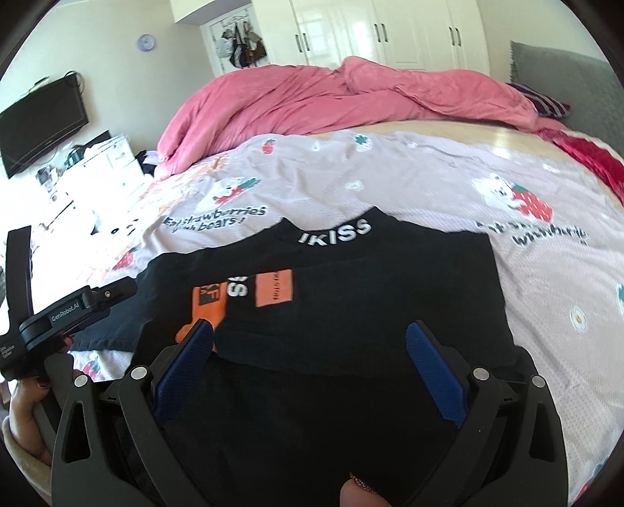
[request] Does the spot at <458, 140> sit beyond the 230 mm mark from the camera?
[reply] Yes.
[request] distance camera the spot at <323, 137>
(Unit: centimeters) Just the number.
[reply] 61.7
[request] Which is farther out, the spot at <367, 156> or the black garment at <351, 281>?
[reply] spot at <367, 156>
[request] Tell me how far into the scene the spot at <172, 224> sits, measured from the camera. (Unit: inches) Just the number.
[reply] 18.0
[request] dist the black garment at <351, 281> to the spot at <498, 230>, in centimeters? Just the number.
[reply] 22.4
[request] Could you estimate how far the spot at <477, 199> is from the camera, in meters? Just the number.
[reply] 0.315
